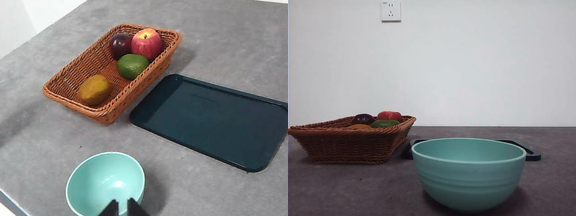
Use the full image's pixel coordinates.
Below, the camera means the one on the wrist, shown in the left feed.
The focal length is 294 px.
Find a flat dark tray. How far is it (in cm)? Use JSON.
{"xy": [213, 120], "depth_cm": 53.8}
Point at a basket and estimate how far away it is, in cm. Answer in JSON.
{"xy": [113, 71], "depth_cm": 70.0}
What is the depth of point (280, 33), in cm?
66.9
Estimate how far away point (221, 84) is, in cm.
60.2
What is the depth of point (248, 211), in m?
0.41
